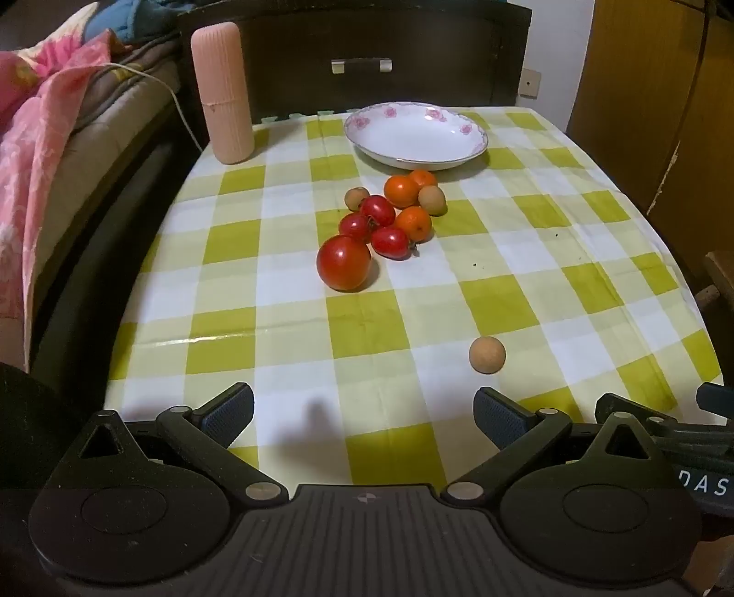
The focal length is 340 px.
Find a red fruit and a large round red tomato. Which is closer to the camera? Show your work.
Red fruit: pixel (375, 206), depth ≈ 30.1 cm
Large round red tomato: pixel (342, 260), depth ≈ 24.9 cm
Depths: 24.9 < 30.1
Answer: large round red tomato
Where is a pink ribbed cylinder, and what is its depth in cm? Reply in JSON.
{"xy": [215, 44], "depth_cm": 25.8}
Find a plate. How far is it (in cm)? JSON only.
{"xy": [411, 135], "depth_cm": 42.0}
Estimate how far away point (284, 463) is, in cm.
18.9
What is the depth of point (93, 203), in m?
0.24
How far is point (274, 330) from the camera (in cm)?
24.8
